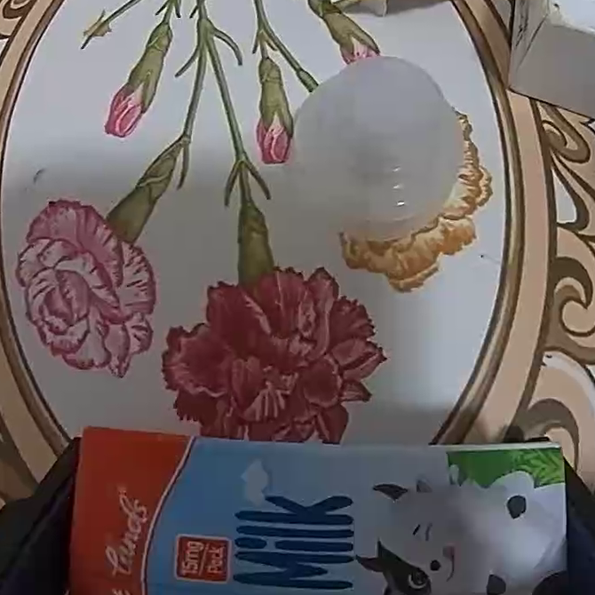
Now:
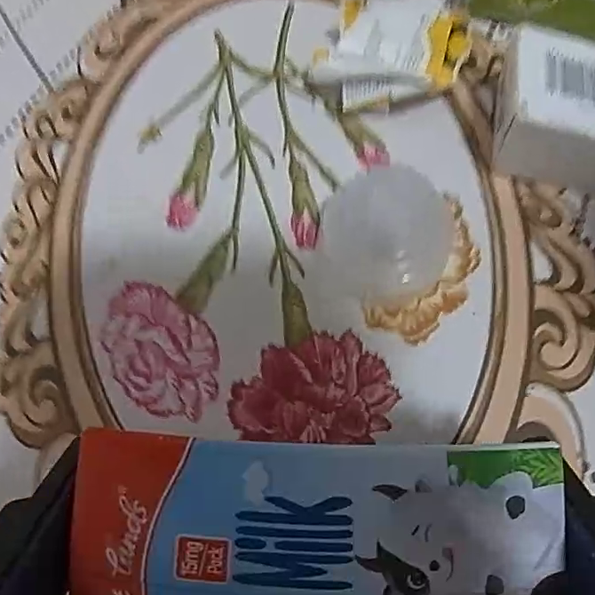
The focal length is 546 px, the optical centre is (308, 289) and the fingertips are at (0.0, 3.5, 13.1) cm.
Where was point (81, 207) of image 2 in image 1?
[9, 111]
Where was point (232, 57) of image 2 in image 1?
out of view
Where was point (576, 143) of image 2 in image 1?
out of view
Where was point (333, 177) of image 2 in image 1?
[312, 79]
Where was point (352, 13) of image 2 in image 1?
out of view
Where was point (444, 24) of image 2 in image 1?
out of view
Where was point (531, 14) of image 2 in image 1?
out of view
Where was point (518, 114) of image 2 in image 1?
[547, 17]
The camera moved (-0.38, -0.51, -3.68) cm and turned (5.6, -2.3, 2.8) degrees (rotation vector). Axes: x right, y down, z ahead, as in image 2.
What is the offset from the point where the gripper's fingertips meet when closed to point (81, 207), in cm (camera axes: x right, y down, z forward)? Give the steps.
Match in image 1: (9, 111)
Lens distortion: too large to triangulate
Depth ≈ 18.7 cm
Right of the camera ≈ -8.4 cm
Down from the camera ≈ -3.0 cm
From the fingertips = (right, down, depth) - fingertips = (-8.4, -3.0, 18.7) - (0.0, 3.5, 13.1) = (-8.4, -6.5, 5.6) cm
Between the fingers? no
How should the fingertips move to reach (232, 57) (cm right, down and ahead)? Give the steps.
Match in image 1: out of view, so can't triangulate
Depth ≈ 20.8 cm
Right of the camera ≈ -3.1 cm
Down from the camera ≈ -9.5 cm
From the fingertips = (right, down, depth) - fingertips = (-3.1, -9.5, 20.8) - (0.0, 3.5, 13.1) = (-3.1, -13.0, 7.7) cm
Between the fingers? no
